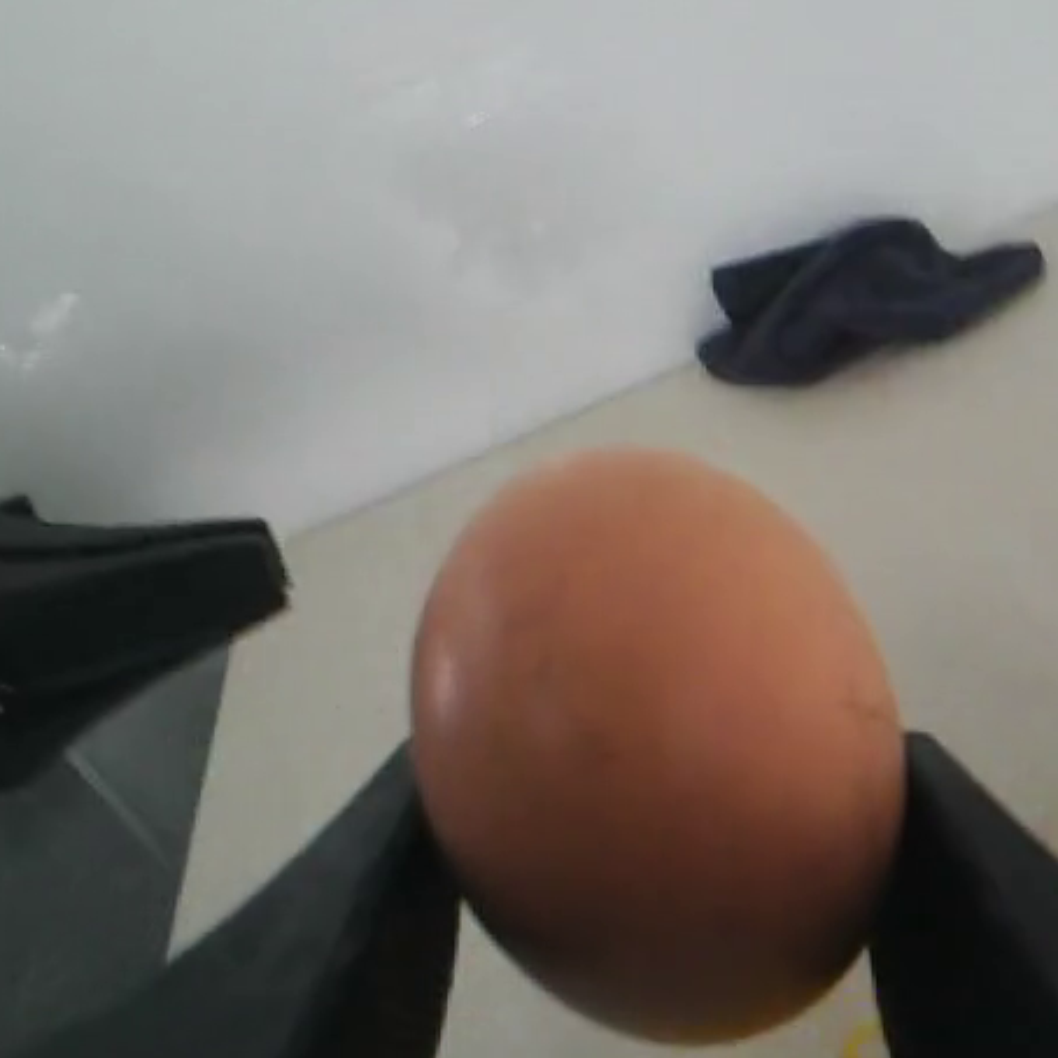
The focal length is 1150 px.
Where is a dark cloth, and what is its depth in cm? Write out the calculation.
Pixel: (863, 290)
Edges: (697, 347), (1023, 242)
Span in pixels = √((1023 − 697)² + (347 − 242)²) = 342 px
True span ≈ 21.3 cm
Depth = focal length × true span ÷ span in pixels = 1150 × 21.3 ÷ 342 = 71.6 cm
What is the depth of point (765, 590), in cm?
9.6
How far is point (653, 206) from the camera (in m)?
0.705
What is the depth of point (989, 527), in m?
0.514
